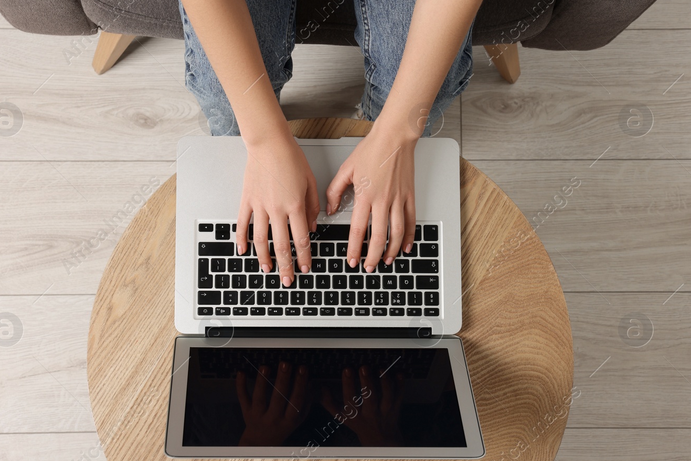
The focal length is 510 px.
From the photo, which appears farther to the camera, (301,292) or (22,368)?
(22,368)

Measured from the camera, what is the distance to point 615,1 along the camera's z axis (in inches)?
33.2

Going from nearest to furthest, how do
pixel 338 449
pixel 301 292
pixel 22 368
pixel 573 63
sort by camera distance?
pixel 338 449 → pixel 301 292 → pixel 22 368 → pixel 573 63

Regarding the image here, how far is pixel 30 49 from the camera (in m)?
1.20

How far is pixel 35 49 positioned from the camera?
1197 millimetres

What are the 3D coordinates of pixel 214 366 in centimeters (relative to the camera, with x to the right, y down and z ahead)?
(-16, 16, 60)

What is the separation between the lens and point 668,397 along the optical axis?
1.20 m

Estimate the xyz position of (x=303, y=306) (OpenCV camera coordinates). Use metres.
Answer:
(-0.06, 0.10, 0.70)

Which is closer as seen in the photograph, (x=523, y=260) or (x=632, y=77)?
(x=523, y=260)

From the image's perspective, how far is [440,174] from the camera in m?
0.73

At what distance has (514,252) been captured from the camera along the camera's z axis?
2.47 feet

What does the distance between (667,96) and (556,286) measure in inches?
33.6

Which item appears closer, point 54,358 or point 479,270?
point 479,270

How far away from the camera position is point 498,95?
126 cm

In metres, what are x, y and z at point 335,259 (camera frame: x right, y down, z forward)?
(-0.02, 0.04, 0.71)

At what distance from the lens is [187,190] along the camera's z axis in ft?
2.27

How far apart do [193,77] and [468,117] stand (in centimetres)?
70

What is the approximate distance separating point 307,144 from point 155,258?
0.90 ft

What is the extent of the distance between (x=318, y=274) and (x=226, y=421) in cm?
23

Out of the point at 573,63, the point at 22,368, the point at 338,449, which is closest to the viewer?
the point at 338,449

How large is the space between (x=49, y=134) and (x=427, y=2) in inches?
37.5

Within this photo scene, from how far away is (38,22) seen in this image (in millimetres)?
863

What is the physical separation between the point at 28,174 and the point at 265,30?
75 cm
